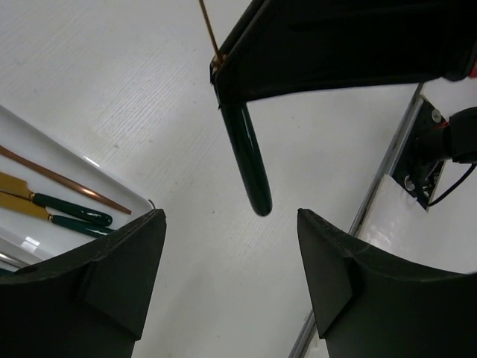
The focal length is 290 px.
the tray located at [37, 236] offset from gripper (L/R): left: 209mm
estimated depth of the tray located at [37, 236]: 305mm
